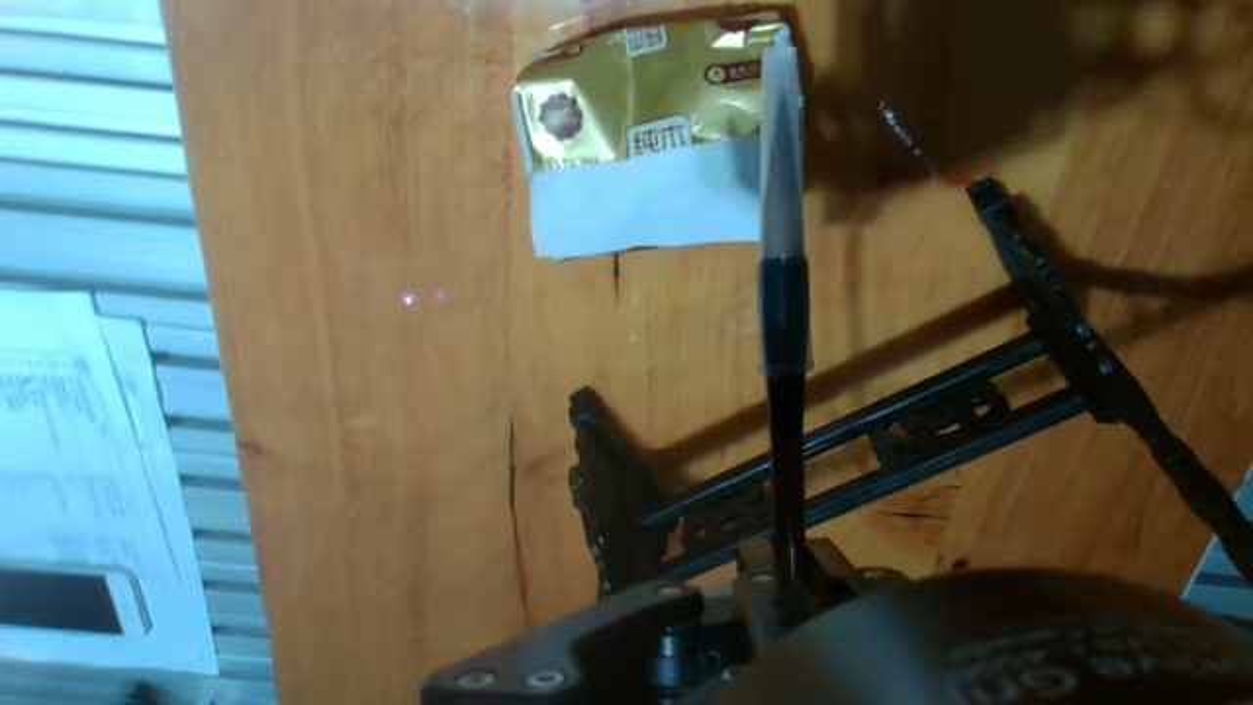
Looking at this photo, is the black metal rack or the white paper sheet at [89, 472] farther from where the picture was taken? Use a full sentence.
Between the black metal rack and the white paper sheet at [89, 472], the one lying at greater depth is the white paper sheet.
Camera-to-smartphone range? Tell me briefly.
The scene depth at the smartphone is 61.9 centimeters.
